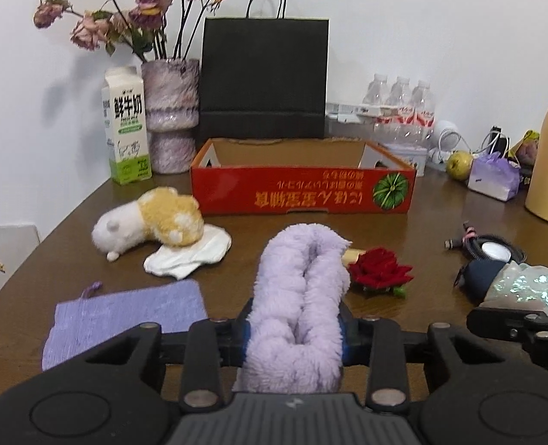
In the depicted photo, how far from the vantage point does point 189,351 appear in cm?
8.1

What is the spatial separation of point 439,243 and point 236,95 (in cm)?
46.0

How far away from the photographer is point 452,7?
2.021ft

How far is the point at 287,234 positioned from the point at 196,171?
0.29 metres

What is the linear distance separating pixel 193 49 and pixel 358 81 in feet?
1.30

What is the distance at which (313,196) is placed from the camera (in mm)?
443

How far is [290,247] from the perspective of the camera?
143mm

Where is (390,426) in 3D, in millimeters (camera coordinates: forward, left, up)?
(49, -21, -39)

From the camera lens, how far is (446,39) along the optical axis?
0.66 meters

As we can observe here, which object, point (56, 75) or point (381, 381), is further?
point (56, 75)

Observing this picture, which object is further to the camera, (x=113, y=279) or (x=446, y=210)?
(x=446, y=210)

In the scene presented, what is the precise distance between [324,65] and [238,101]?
0.18 meters

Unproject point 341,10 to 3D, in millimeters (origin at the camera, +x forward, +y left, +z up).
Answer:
(626, -151, 503)

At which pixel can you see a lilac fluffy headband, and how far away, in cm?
[301,288], 12.5 cm

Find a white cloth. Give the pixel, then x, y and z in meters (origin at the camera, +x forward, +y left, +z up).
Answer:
(193, 252), at (0.329, 0.085, -0.031)

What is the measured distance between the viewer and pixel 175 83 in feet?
1.85

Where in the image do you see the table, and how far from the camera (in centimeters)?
(417, 237), 39.3 centimeters

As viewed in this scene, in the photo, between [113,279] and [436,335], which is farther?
[113,279]

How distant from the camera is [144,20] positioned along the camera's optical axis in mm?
445

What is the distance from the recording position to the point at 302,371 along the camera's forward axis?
0.297ft
